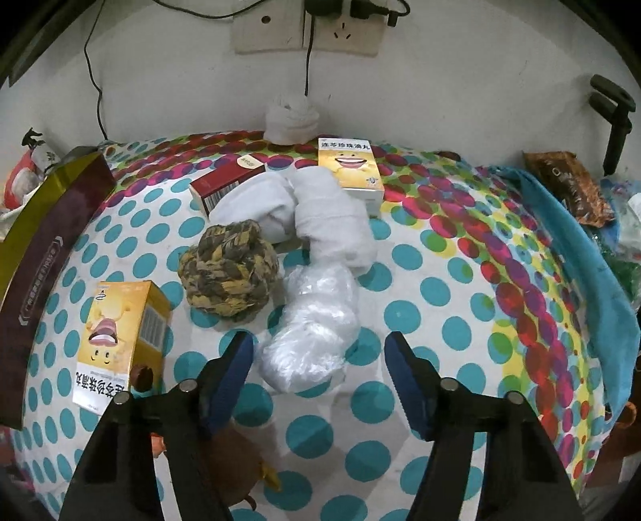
In this picture, how far from the camera is point (440, 295)?
Answer:
approx. 6.2in
Measure how far point (433, 313) and point (288, 444) are from each other.
Answer:
approx. 4.7in
What's the distance from my viewpoint to point (288, 444)?
Answer:
approx. 4.1in
Which lies at a shorter distance from the camera: point (177, 136) or point (192, 346)?
Answer:
point (192, 346)
